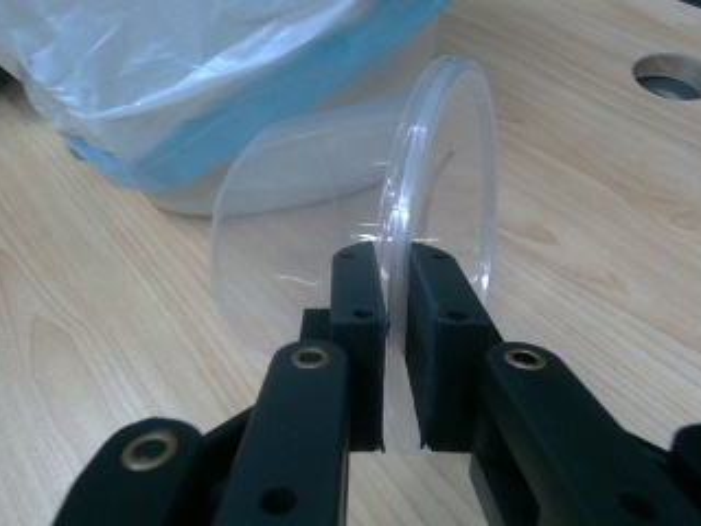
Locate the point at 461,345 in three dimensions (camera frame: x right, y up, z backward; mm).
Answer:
(18, -13, -78)

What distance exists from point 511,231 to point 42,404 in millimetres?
244

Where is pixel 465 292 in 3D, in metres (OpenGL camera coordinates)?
(0.021, -0.005, -0.087)

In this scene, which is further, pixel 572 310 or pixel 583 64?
pixel 583 64

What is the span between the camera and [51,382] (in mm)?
220

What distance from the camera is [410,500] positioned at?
183mm

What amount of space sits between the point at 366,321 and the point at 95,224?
251mm

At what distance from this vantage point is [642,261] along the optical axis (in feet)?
0.777

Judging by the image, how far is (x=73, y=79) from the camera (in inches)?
6.35

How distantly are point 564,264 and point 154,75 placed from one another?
20.1cm

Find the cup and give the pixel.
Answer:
[338,231]

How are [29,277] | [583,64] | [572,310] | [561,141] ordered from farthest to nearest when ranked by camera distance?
[583,64] > [561,141] > [29,277] > [572,310]

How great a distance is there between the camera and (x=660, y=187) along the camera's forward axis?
26.2 cm

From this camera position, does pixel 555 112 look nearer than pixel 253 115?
No

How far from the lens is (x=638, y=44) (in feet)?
1.097

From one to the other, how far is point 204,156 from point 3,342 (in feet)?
0.481

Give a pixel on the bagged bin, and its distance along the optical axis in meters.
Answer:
(207, 99), 0.166 meters

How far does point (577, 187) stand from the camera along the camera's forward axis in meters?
0.266

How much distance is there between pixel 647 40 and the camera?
337 mm
